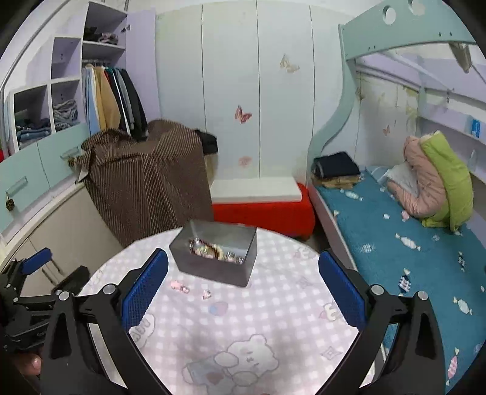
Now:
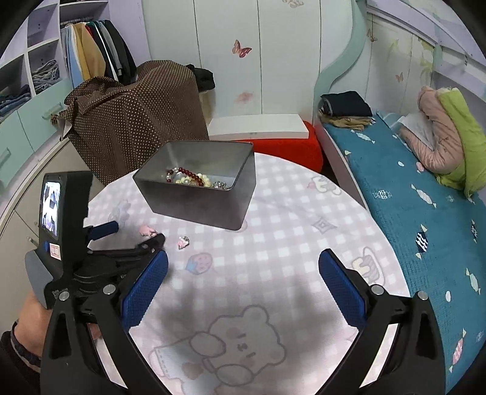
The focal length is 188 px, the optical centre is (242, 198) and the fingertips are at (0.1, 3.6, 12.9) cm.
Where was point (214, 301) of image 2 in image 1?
[230, 332]
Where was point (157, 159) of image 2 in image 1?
[183, 232]
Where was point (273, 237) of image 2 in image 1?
[269, 291]
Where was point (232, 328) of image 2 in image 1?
[243, 348]
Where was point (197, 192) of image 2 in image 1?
[219, 263]
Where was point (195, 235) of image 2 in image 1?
[215, 290]
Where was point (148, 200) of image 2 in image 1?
[177, 263]
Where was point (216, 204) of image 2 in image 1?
[230, 270]
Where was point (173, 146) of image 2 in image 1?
[195, 223]
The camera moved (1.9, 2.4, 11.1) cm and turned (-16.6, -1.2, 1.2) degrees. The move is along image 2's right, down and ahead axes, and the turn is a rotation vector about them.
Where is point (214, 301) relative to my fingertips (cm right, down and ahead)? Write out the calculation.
In image 1: (230, 332)
Lens distortion: too large to triangulate
Depth by eye ≈ 16.8 cm
Right of the camera ≈ -2.9 cm
Down from the camera ≈ 10.4 cm
From the fingertips = (right, down, depth) − fingertips = (-2.9, 10.4, 16.8) − (0.1, 3.6, 12.9) = (-3.0, 6.8, 3.9) cm
Between the fingers? no
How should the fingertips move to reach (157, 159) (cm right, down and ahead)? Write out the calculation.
In image 1: (183, 232)
Lens distortion: too large to triangulate
Depth by eye ≈ 25.6 cm
Right of the camera ≈ -12.7 cm
Down from the camera ≈ -5.8 cm
From the fingertips = (right, down, depth) − fingertips = (-12.7, -5.8, 25.6) − (0.1, 3.6, 12.9) = (-12.8, -9.4, 12.7) cm
Between the fingers? no
